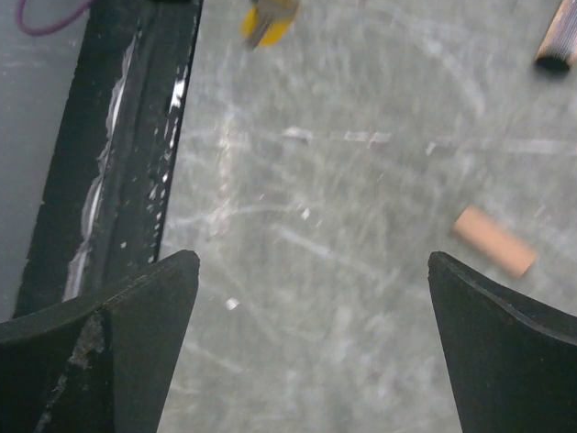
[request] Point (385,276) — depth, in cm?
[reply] approx. 36.1cm
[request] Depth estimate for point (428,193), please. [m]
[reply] approx. 0.379m
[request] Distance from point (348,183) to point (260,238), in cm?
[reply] approx. 10.1cm
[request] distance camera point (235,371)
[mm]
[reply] approx. 350mm
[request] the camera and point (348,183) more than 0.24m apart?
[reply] yep
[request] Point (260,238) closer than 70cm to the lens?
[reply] yep
